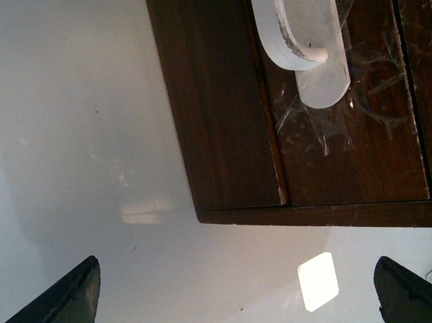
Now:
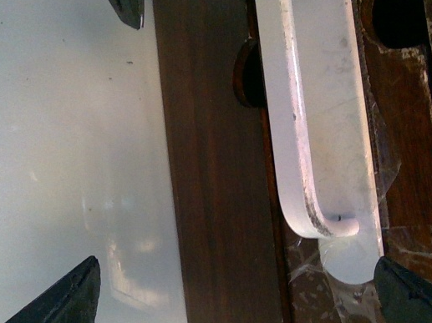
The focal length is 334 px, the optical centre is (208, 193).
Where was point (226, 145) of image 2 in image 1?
[212, 27]
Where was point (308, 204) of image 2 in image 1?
[282, 27]
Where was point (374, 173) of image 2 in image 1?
[336, 3]
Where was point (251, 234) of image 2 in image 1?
[241, 100]
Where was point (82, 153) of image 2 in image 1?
[81, 61]
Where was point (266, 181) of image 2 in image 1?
[249, 45]
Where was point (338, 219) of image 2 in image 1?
[309, 46]
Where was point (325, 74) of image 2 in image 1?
out of view
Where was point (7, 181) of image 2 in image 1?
[18, 86]
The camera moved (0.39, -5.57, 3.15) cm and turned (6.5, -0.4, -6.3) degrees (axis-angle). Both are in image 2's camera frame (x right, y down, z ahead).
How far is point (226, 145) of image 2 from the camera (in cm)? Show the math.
In image 1: (212, 27)
Lens distortion: small
With the camera's turn undone = (212, 27) rotated by (-6.5, 0.4, 6.3) degrees = (229, 73)
Parallax in y = 73 - 145 = -72 px
Pixels from centre = 73 - 193 = -120 px
Depth = (focal length · move down - pixels from centre · move ahead) / parallax = (334 · (-5.57) - (-120) · 3.15) / (-72) = (-1860.38 - (-378)) / (-72) = -1482.38 / (-72) = 20.6 cm
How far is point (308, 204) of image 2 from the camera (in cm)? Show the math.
In image 1: (282, 27)
Lens distortion: small
With the camera's turn undone = (282, 27) rotated by (-6.5, 0.4, 6.3) degrees = (296, 80)
Parallax in y = 80 - 204 = -124 px
Pixels from centre = 80 - 193 = -113 px
Depth = (focal length · move down - pixels from centre · move ahead) / parallax = (334 · (-5.57) - (-113) · 3.15) / (-124) = (-1860.38 - (-355.95)) / (-124) = -1504.43 / (-124) = 12.1 cm
